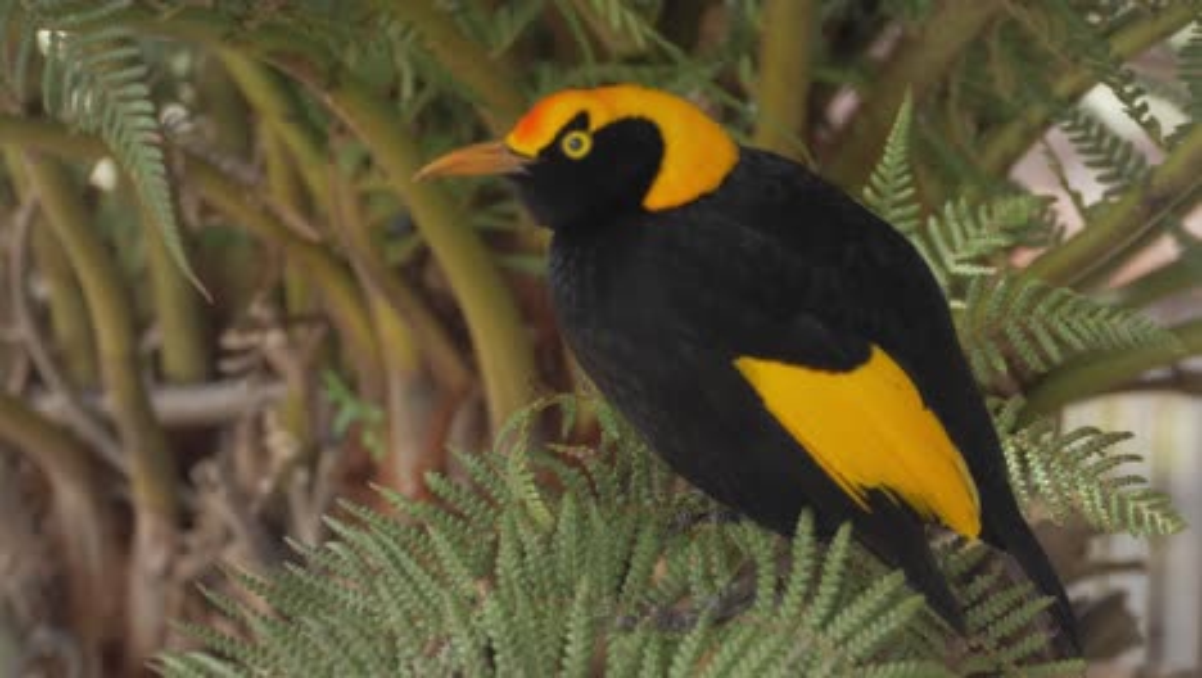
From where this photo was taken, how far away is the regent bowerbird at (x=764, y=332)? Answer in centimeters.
That's 76.3 cm.
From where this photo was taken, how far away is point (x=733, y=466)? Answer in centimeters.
That's 77.3 cm.
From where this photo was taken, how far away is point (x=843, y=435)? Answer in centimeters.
That's 76.2 cm.
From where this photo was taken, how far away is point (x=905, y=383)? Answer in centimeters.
That's 76.9 cm.
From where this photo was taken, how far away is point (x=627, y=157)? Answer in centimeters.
That's 79.5 cm.
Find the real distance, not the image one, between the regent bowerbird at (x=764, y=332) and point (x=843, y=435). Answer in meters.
0.038 m
